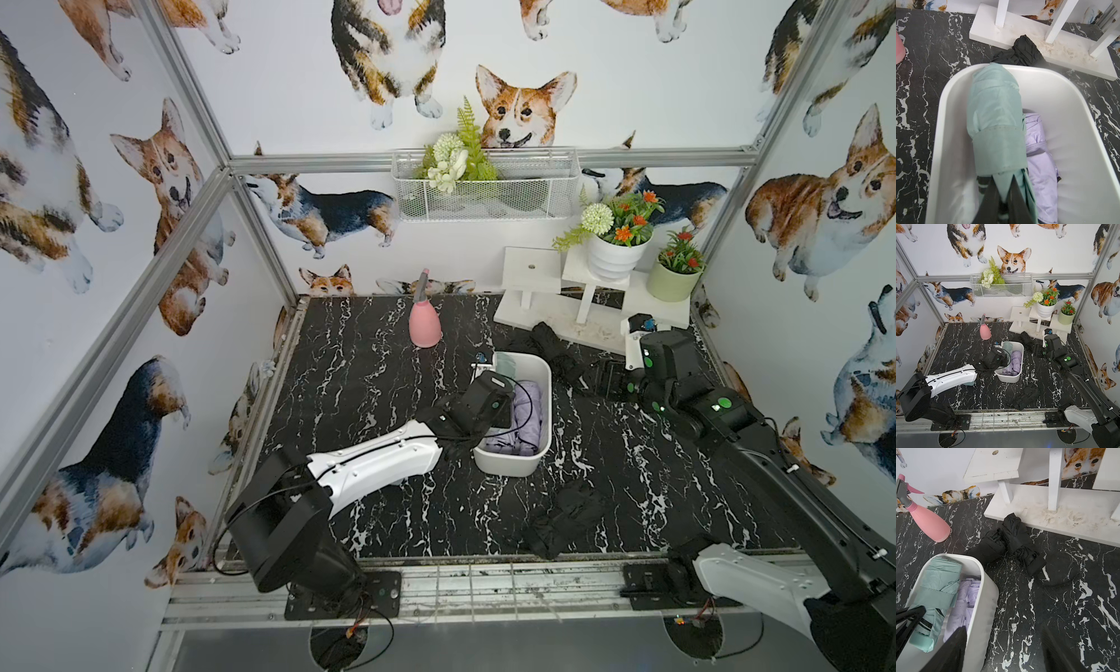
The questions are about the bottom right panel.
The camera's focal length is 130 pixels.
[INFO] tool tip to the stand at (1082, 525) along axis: 28.5 cm
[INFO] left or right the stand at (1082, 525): right
